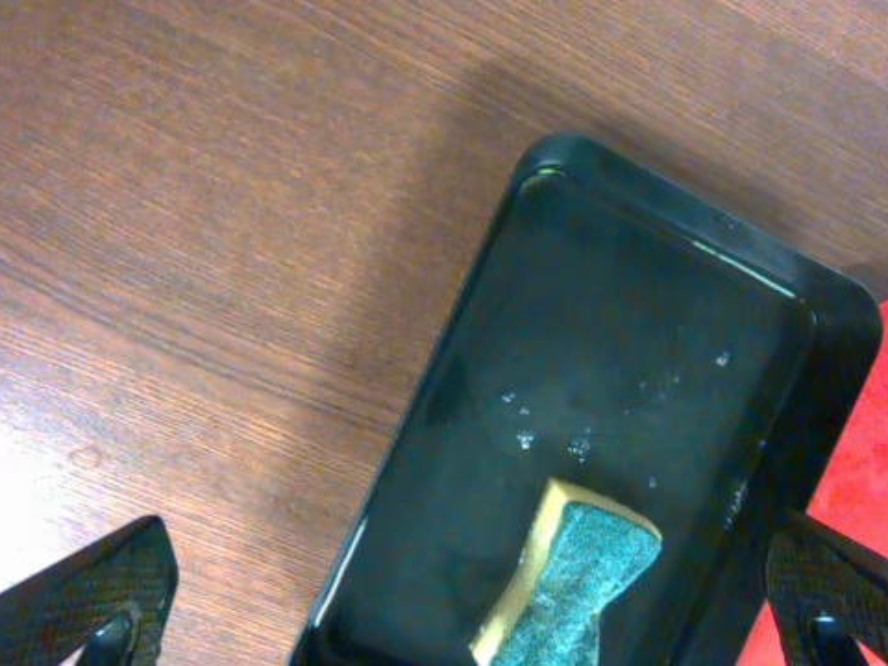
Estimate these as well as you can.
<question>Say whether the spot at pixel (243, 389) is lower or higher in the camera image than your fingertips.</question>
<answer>Higher.</answer>
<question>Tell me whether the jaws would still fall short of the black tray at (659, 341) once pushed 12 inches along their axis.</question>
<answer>No.</answer>
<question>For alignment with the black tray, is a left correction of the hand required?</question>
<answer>No.</answer>
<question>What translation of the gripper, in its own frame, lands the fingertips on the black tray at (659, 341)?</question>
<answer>Right: 3.7 inches, down: 2.4 inches, forward: 7.7 inches.</answer>
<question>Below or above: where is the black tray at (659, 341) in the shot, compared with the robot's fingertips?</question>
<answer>Above.</answer>
